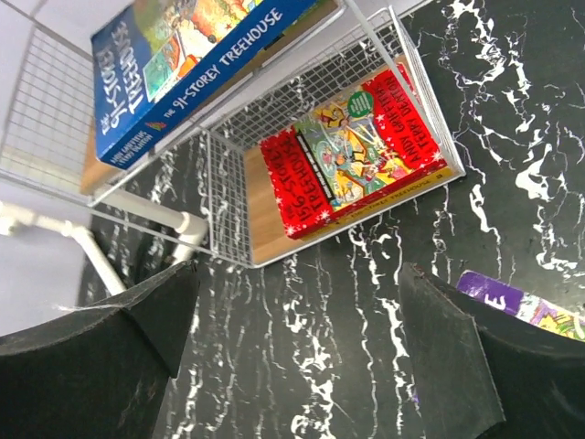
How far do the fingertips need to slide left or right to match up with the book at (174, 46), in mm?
Left 84 mm.

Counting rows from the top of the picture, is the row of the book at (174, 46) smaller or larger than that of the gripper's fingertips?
Smaller.

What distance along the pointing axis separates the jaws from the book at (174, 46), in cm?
17.7 cm.

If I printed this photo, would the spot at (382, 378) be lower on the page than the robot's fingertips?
Yes.

